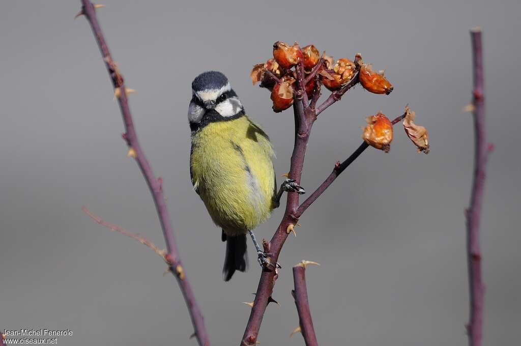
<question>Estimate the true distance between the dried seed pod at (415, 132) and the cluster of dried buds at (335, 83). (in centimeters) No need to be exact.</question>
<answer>approx 5 centimeters</answer>
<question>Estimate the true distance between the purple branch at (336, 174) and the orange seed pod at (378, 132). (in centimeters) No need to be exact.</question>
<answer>approx 3 centimeters</answer>
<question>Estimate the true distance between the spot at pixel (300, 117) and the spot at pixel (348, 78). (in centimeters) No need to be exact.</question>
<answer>approx 4 centimeters</answer>
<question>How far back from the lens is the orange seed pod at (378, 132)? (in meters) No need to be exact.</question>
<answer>Roughly 0.41 meters from the viewpoint.</answer>
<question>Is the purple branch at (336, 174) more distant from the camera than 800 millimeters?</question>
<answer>no</answer>
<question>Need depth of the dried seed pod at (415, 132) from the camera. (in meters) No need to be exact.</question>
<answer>Around 0.43 meters.</answer>
